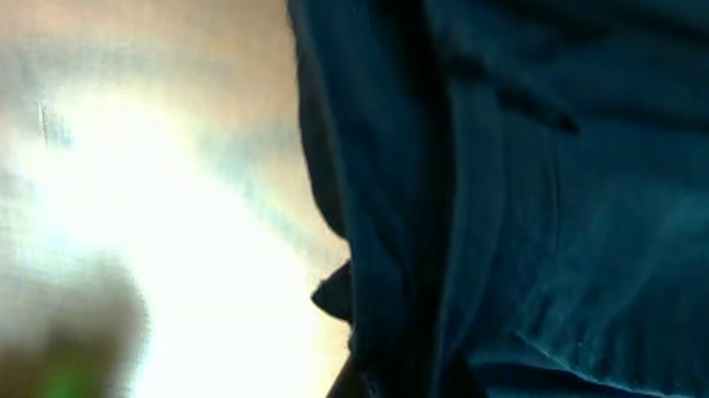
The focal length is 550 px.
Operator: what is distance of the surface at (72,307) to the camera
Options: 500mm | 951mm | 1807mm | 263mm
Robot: 263mm
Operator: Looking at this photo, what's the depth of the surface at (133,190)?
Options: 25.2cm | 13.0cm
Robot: 25.2cm
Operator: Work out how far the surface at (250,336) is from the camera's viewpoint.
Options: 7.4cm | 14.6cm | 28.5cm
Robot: 28.5cm
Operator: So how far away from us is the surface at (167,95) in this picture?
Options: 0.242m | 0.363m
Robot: 0.242m
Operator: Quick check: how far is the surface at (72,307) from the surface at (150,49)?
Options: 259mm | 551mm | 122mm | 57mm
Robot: 122mm
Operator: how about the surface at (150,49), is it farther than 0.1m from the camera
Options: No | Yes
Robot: Yes
